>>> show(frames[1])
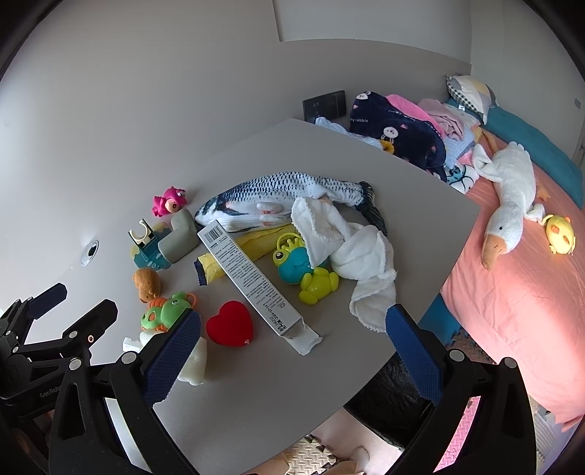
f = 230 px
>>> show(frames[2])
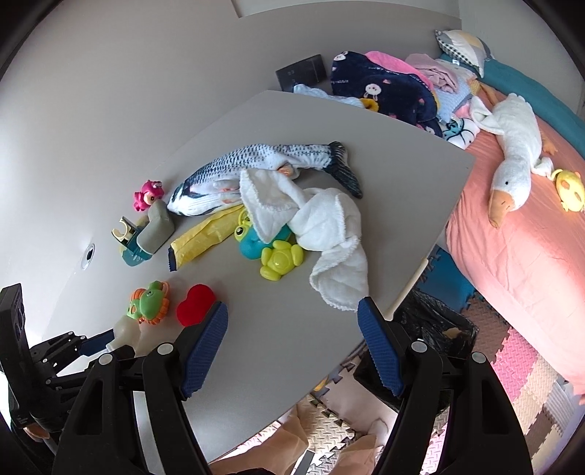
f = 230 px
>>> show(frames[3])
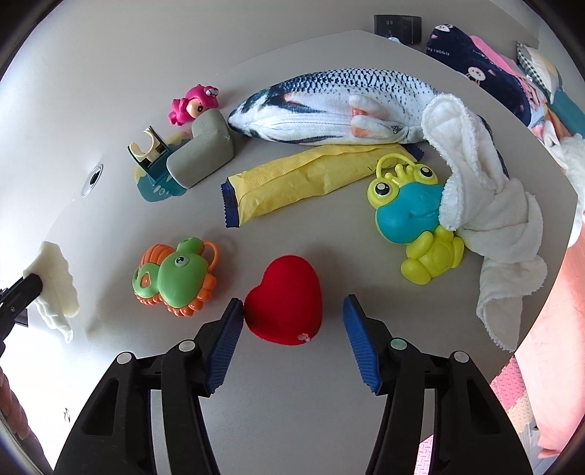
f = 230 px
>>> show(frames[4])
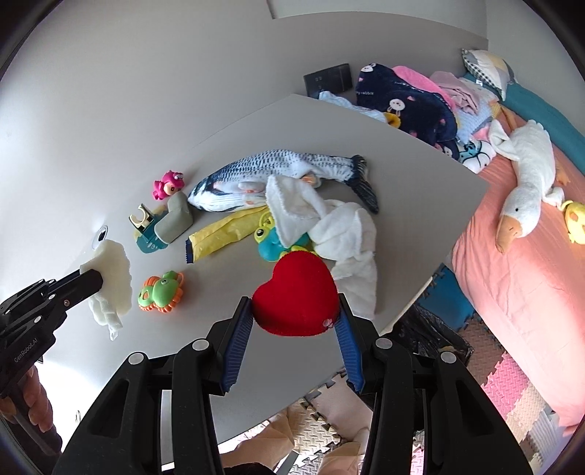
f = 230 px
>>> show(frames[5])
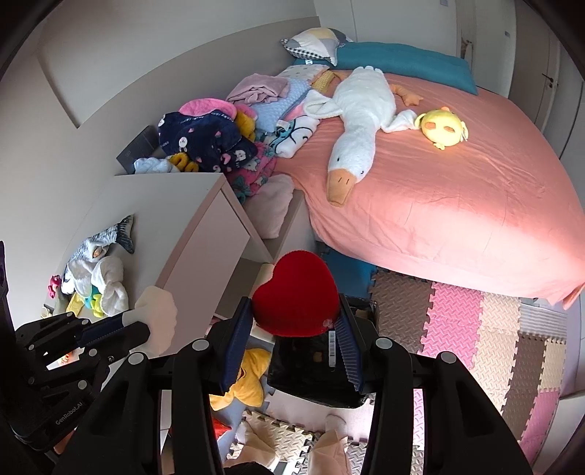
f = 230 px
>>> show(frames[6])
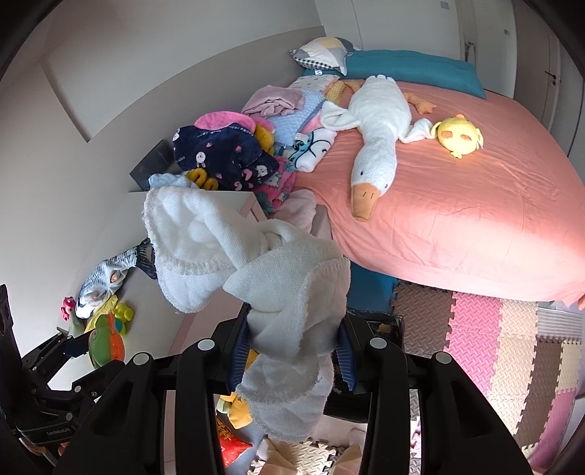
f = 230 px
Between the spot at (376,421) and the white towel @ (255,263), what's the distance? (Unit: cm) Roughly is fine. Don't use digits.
Seven centimetres.
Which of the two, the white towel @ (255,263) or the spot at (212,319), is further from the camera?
The spot at (212,319).
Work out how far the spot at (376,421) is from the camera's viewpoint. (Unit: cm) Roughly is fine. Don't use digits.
Four centimetres.
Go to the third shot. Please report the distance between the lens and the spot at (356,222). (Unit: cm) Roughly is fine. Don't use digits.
Fourteen centimetres.
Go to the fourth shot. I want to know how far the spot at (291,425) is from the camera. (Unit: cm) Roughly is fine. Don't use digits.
Sixty-nine centimetres.
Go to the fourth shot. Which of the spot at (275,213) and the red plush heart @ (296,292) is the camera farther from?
The spot at (275,213).
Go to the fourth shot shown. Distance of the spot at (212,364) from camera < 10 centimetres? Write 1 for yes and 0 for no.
1
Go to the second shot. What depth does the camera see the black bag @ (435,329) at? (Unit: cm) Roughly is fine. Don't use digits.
Seventy centimetres.
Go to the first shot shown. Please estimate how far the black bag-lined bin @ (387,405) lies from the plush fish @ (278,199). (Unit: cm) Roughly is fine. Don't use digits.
Eighty-six centimetres.
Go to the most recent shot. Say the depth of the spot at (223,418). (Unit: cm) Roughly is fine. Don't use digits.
Seventy-two centimetres.
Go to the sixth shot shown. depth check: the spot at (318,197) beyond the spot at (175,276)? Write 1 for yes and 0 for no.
1
